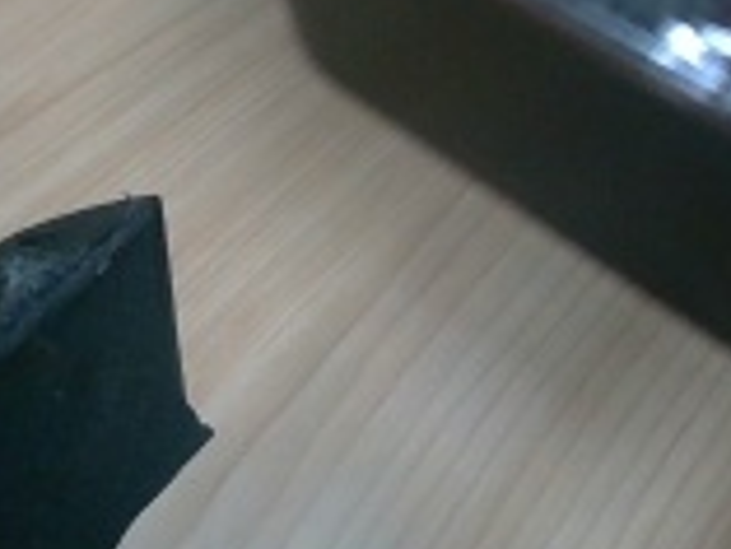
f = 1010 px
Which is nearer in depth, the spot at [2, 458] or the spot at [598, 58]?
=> spot at [2, 458]
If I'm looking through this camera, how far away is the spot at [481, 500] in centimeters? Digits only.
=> 18.3
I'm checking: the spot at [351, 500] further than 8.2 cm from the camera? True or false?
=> true
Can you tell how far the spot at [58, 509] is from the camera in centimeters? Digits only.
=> 7.8
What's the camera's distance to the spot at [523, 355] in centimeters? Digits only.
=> 19.5
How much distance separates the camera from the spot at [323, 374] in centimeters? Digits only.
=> 20.2
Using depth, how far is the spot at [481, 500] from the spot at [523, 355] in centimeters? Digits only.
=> 2.9
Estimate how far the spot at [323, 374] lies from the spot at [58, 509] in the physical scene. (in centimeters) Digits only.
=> 12.4
